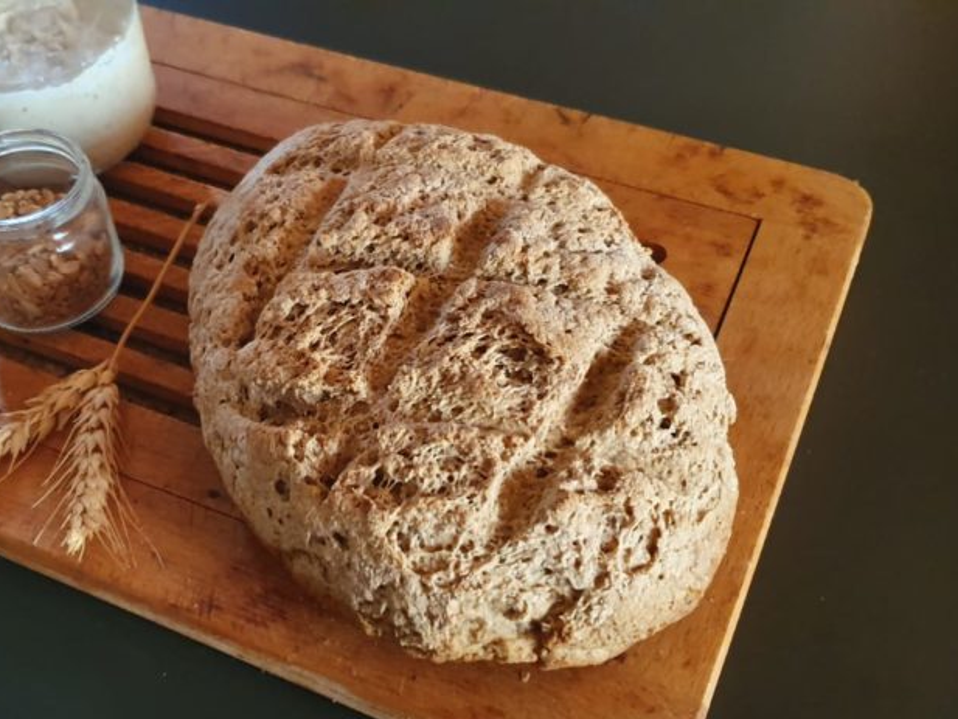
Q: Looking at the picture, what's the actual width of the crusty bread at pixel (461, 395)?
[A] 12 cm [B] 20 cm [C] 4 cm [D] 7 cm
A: B
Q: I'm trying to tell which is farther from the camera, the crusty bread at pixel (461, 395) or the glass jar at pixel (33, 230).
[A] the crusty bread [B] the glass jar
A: B
